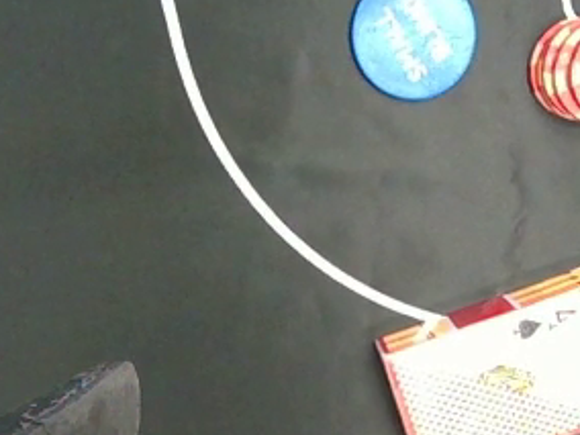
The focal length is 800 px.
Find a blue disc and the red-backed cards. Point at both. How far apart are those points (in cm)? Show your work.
Blue disc: at (411, 33), depth: about 30.8 cm
Red-backed cards: at (529, 384), depth: about 33.6 cm
Difference in the image plane: about 14.7 cm
Depth difference = 33.6 - 30.8 = 2.8 cm
Straight-line distance = sqrt(difference in the image plane^2 + depth difference^2) = sqrt(14.7^2 + 2.8^2) = 15.0 cm
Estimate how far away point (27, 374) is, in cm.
32.2
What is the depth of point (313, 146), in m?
0.32
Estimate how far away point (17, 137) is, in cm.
29.9
